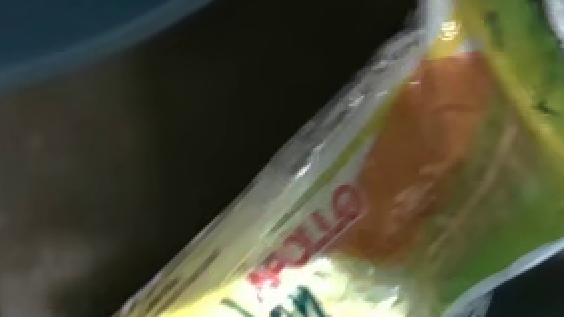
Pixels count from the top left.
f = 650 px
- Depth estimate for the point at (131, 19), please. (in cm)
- 8.9cm or so.
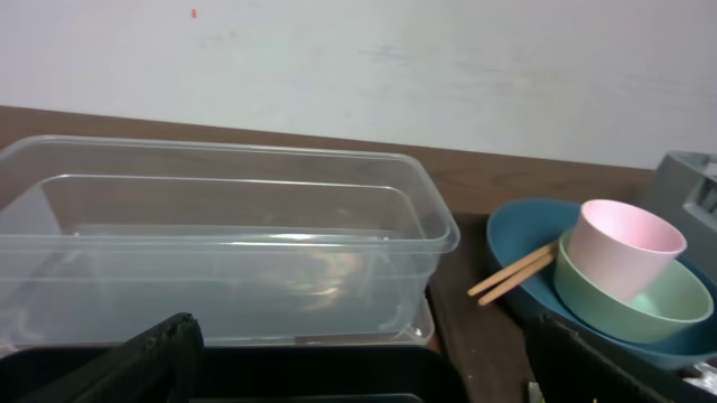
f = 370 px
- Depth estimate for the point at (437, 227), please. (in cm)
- 26.0cm or so.
